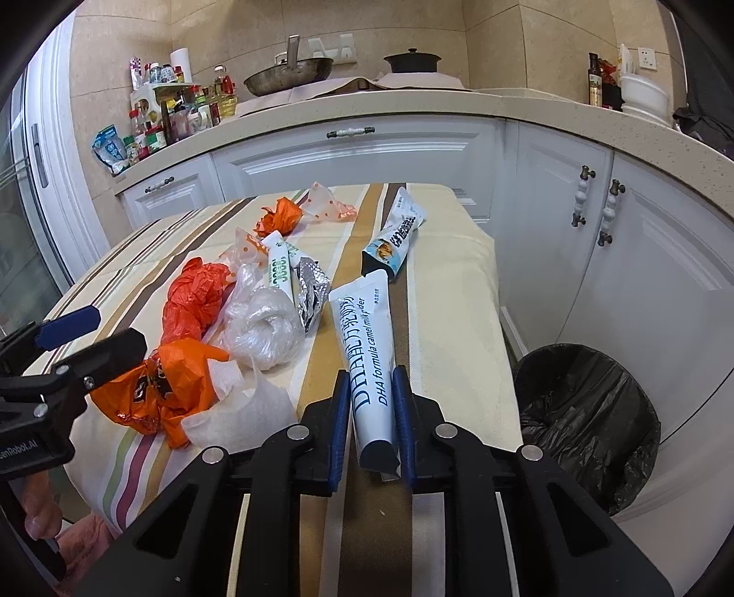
* **the striped cream tablecloth located at (454, 294) depth estimate:** 0.202 meters.
* **depth of the long white plastic tube located at (367, 349):** 0.122 meters.
* **point (522, 314) depth:** 0.718 meters.
* **more distant: point (384, 220) or point (572, 333):** Point (572, 333).
* **closer to camera (point (442, 232) vs point (375, 335)):** Point (375, 335).
* **point (198, 177) or point (387, 367) farther away:** Point (198, 177).
